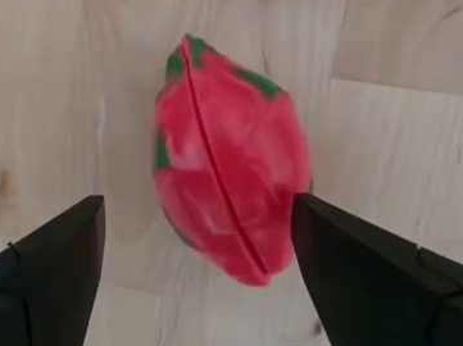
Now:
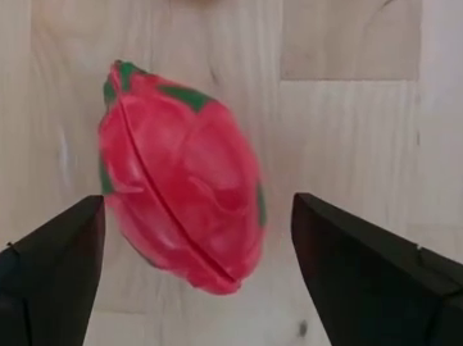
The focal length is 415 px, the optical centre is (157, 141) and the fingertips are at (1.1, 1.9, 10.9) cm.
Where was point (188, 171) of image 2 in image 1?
[250, 156]
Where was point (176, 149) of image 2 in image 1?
[242, 133]
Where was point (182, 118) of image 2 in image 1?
[253, 102]
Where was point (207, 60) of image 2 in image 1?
[261, 47]
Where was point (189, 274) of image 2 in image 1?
[225, 261]
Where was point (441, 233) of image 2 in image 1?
out of view
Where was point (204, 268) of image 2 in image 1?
[245, 256]
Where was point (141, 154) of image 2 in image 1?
[207, 133]
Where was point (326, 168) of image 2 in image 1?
[363, 173]
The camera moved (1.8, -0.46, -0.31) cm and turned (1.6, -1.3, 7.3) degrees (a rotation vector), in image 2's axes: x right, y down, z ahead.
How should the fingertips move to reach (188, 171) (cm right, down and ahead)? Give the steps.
Match in image 1: (250, 156)
Lens distortion: small
With the camera's turn undone = (250, 156) rotated by (-1.6, 1.3, -7.3) degrees = (262, 155)
Parallax in x = 262 - 188 = 74 px
Pixels from centre = 262 - 157 = 105 px
Depth = (focal length * move right - pixels from centre * move ahead) / parallax = (415 * 1.8 - 105 * (-0.31)) / 74 = (747 - (-32.55)) / 74 = 779.55 / 74 = 10.5 cm
Right of the camera = (x - centre x) * depth / focal length = (188 - 157) * 10.5 / 415 = 0.8 cm
Down from the camera = (y - centre y) * depth / focal length = (171 - 141) * 10.5 / 415 = 0.8 cm
Offset = (right, down, depth) - fingertips = (0.8, 0.8, 10.5) - (1.1, 1.9, 10.9) = (-0.3, -1.1, -0.4) cm
If I closed now, would that point be between the fingertips? maybe
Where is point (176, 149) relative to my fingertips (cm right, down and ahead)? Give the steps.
Match in image 1: (242, 133)
Lens distortion: small
With the camera's turn undone = (242, 133) rotated by (-1.6, 1.3, -7.3) degrees = (251, 133)
Parallax in x = 251 - 176 = 75 px
Pixels from centre = 251 - 157 = 94 px
Depth = (focal length * move right - pixels from centre * move ahead) / parallax = (415 * 1.8 - 94 * (-0.31)) / 75 = (747 - (-29.14)) / 75 = 776.14 / 75 = 10.3 cm
Right of the camera = (x - centre x) * depth / focal length = (176 - 157) * 10.3 / 415 = 0.5 cm
Down from the camera = (y - centre y) * depth / focal length = (149 - 141) * 10.3 / 415 = 0.2 cm
Offset = (right, down, depth) - fingertips = (0.5, 0.2, 10.3) - (1.1, 1.9, 10.9) = (-0.6, -1.7, -0.6) cm
If I closed now, would that point be between the fingertips? maybe
